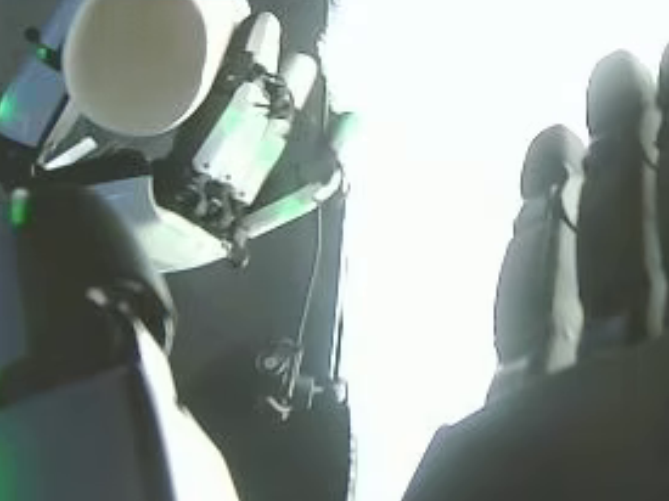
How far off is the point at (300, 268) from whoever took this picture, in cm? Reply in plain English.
From the viewpoint of this photo, the point at (300, 268) is 78.0 cm away.

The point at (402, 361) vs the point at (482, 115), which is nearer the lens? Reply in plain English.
Between the point at (402, 361) and the point at (482, 115), the one closer to the camera is the point at (482, 115).

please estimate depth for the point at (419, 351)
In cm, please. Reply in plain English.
The point at (419, 351) appears at a camera distance of 73.7 cm.

